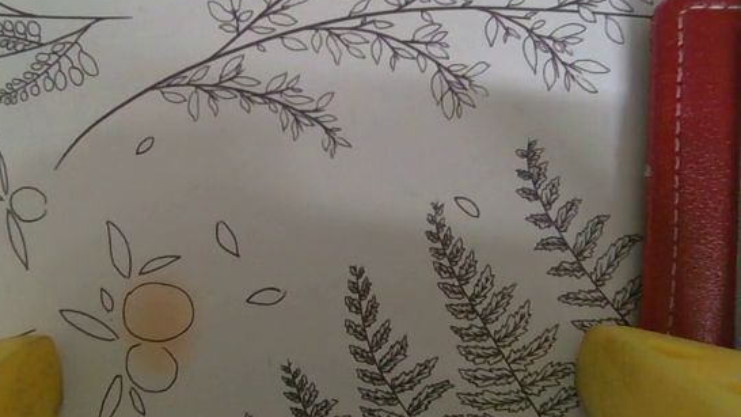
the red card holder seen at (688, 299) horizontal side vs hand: Right
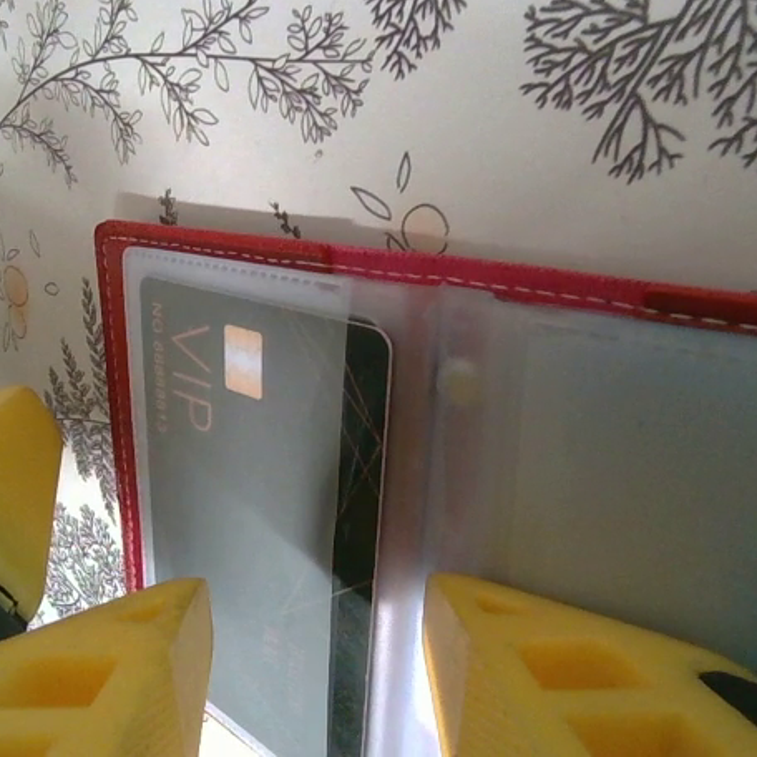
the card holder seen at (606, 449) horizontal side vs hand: Right
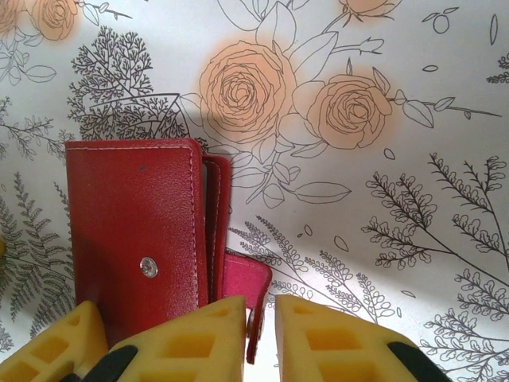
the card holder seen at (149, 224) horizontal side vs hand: Left
